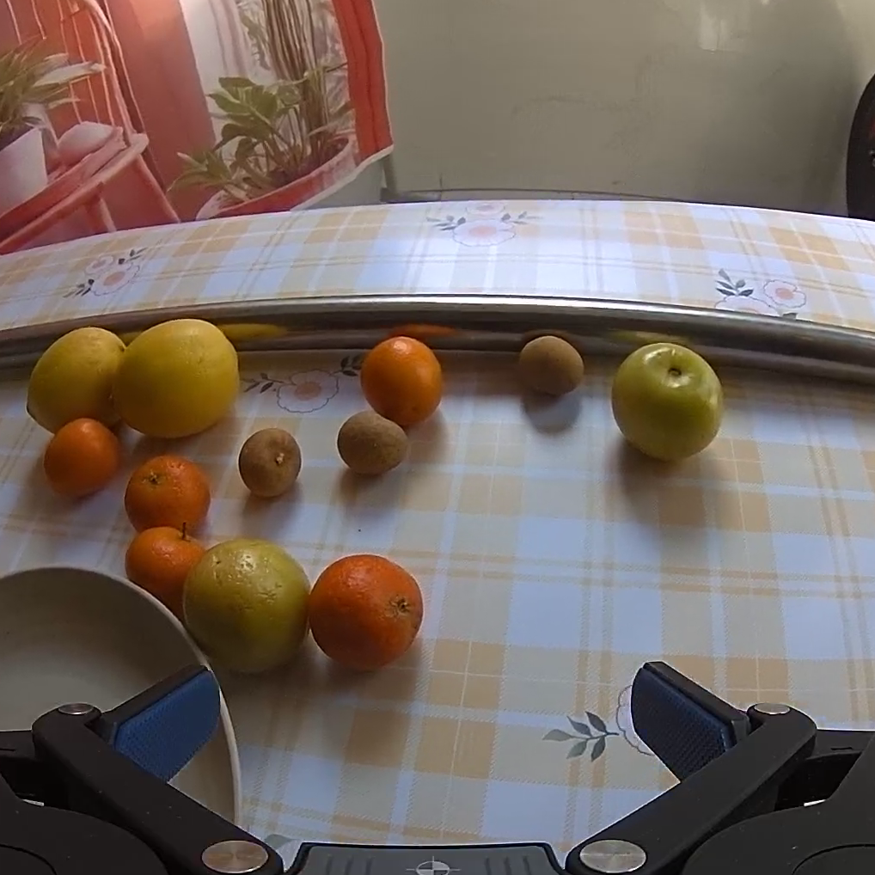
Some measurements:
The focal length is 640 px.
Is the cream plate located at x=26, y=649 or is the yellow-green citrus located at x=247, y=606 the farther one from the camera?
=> the cream plate
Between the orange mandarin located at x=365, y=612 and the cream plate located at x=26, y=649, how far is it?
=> 15.9 cm
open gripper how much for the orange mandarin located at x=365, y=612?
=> 3.8 cm
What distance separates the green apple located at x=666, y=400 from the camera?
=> 23.3 cm
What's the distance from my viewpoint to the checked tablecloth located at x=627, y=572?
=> 23.5 cm
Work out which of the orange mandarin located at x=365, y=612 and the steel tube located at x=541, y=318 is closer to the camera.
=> the orange mandarin
